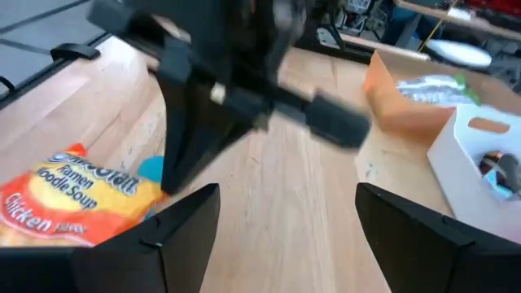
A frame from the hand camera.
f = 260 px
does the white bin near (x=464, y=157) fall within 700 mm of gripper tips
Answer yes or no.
yes
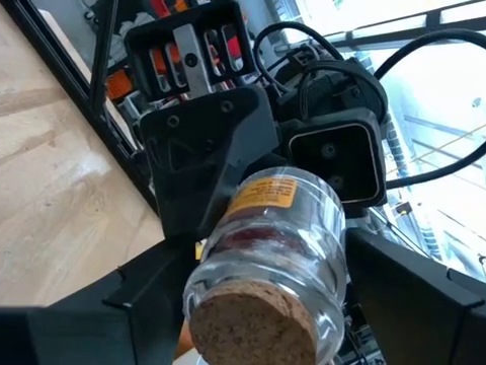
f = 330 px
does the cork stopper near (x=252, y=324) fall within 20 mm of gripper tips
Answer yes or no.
no
